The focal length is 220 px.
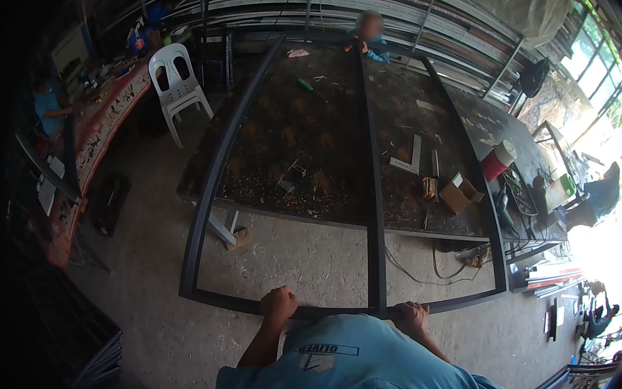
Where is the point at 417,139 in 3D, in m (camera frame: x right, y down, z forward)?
(0.486, -0.254, 0.885)

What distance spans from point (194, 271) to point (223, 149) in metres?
0.438

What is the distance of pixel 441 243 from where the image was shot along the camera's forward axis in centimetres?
140.3

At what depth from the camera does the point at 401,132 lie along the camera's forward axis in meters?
0.897

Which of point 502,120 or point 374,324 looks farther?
point 502,120

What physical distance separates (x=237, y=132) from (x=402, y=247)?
4.119ft

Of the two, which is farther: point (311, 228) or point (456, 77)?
point (456, 77)

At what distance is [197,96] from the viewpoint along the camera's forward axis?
1.462 m

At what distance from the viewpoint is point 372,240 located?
63.8 cm

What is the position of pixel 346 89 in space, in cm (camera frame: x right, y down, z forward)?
(17.4, -54.7, 101.9)

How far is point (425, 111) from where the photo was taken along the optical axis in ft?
3.307

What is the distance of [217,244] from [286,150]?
888 millimetres

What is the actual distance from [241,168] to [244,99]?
359mm

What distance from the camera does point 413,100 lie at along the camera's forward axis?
1037mm

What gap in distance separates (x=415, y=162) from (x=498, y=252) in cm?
53.8

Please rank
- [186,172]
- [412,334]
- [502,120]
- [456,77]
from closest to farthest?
[412,334], [186,172], [502,120], [456,77]

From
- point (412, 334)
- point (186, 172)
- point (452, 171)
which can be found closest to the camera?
point (412, 334)

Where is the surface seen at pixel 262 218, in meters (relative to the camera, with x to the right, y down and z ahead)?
(-0.327, 0.162, 1.433)

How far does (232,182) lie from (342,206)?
1.271ft

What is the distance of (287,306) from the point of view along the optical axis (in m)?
0.484

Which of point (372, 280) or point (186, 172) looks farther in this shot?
point (186, 172)

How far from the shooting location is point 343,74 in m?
1.083

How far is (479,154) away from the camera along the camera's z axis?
84.5 centimetres
